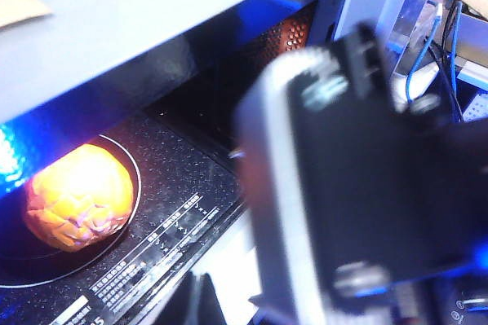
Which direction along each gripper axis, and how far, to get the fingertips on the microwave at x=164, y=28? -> Left by 0.6 inches, then up by 1.9 inches, then forward by 2.5 inches
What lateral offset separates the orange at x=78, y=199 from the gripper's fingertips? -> Left by 3.7 inches
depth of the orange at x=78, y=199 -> 9.7 inches
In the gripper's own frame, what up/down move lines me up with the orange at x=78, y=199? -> Down by 3.2 inches
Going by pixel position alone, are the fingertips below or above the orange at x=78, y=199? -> Below
